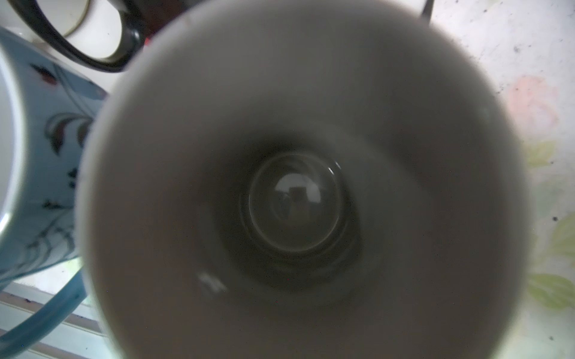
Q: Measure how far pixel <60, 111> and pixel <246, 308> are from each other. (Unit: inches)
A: 3 in
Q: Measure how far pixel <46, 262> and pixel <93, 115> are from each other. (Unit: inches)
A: 2 in
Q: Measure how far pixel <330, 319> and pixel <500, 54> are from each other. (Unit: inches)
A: 8 in
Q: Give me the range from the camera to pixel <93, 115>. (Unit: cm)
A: 7 cm
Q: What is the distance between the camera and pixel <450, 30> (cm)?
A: 14 cm
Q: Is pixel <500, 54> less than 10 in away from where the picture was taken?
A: yes
